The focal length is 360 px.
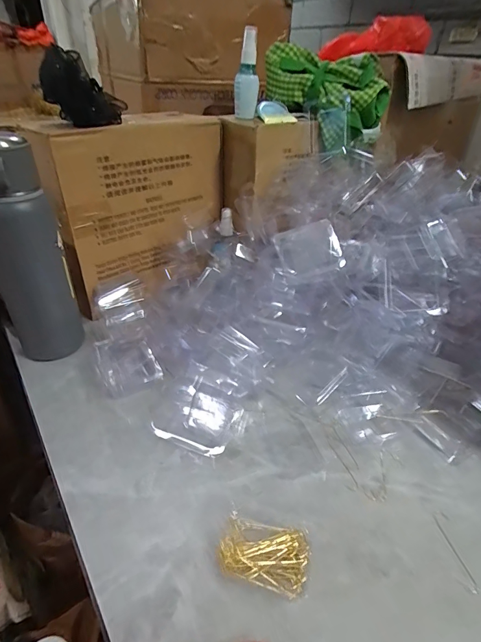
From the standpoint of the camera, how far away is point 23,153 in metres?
0.377

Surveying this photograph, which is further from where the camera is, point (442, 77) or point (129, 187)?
point (442, 77)

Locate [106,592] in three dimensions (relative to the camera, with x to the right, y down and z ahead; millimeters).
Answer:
(-105, 213, 284)

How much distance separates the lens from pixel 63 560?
612 mm

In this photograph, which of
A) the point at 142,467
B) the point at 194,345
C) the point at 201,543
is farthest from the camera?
the point at 194,345

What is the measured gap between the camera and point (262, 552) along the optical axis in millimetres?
302

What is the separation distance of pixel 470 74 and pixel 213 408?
85.4 cm

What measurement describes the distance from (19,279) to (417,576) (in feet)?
1.814

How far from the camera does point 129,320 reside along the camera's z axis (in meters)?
0.540

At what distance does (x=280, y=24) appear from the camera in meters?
0.789

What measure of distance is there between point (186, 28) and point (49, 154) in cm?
48.1

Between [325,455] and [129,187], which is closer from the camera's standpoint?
[325,455]

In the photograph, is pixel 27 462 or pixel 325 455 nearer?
pixel 325 455

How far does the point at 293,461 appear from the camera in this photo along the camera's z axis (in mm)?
390

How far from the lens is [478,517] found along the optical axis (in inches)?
13.75

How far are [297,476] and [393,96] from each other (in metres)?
0.691

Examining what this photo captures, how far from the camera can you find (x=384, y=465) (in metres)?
0.384

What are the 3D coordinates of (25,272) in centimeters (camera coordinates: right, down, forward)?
(-28.5, -6.5, 48.0)

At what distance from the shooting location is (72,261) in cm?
56.6

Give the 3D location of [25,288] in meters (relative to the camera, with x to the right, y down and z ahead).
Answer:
(-0.297, -0.045, 0.501)

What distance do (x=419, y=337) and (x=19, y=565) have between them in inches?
29.88

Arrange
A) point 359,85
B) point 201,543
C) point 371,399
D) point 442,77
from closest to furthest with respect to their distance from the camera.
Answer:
1. point 201,543
2. point 371,399
3. point 359,85
4. point 442,77

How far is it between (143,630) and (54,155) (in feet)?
1.628
